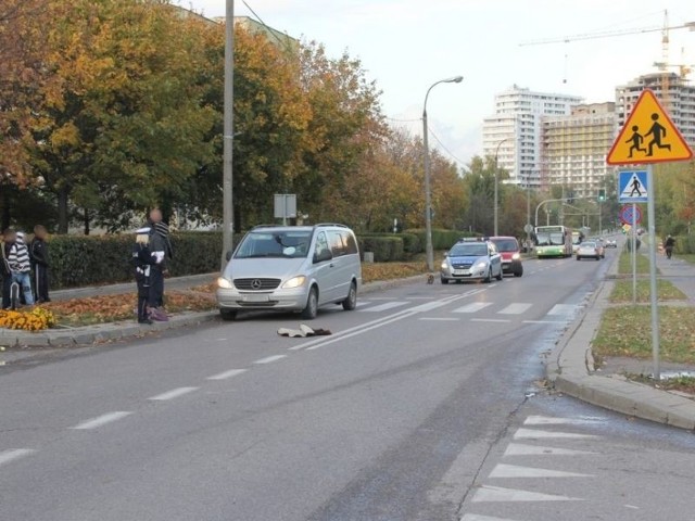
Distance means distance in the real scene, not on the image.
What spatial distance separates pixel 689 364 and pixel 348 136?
2732 centimetres

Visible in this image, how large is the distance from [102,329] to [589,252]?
5628 cm

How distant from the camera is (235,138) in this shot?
1213 inches

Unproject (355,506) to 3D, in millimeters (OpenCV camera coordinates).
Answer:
(50, 1514, 4926)

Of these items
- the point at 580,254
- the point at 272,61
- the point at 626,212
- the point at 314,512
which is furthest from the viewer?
the point at 580,254

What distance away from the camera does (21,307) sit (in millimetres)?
15523

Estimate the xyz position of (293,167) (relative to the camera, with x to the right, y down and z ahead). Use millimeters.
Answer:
(-2171, -3750, 32312)

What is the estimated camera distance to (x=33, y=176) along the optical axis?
22828mm

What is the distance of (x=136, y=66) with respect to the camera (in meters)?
24.3

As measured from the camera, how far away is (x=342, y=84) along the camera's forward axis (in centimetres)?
3978

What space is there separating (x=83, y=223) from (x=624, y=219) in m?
22.0

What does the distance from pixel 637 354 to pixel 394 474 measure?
6.17 meters

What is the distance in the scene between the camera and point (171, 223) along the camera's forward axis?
37.1 m

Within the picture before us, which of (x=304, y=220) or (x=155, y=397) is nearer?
(x=155, y=397)

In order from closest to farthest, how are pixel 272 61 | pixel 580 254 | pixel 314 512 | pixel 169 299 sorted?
pixel 314 512 → pixel 169 299 → pixel 272 61 → pixel 580 254

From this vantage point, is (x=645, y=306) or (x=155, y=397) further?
(x=645, y=306)

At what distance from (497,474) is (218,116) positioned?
25.3 m

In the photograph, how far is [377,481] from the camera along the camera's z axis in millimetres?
5453

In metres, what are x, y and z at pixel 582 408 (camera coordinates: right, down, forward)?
(2.35, 1.48, 8.01)

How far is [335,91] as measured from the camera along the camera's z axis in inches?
1513

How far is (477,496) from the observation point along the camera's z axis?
16.8 feet

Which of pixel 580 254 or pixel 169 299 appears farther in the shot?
pixel 580 254

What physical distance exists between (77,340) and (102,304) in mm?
3801
